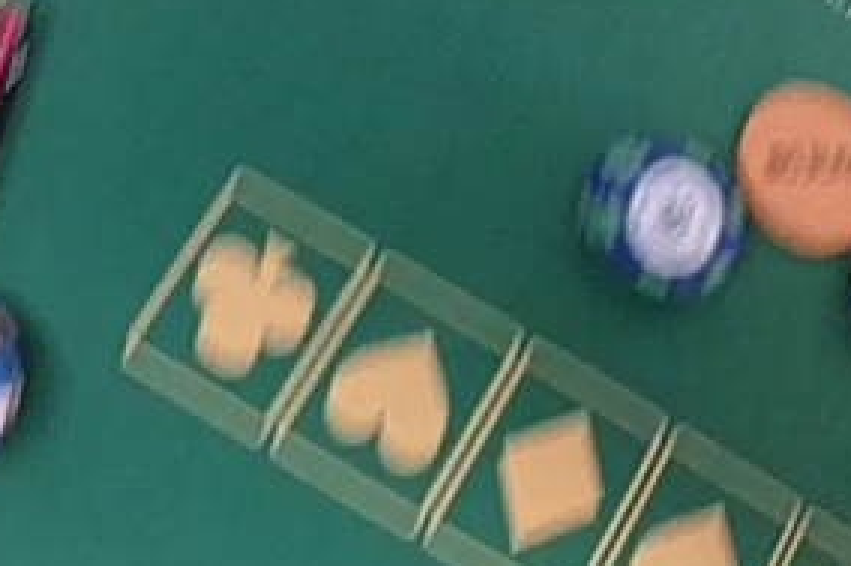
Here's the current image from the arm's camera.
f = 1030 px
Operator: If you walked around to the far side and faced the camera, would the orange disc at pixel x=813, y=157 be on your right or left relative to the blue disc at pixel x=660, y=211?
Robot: left
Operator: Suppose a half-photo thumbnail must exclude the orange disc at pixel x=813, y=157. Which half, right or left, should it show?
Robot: left
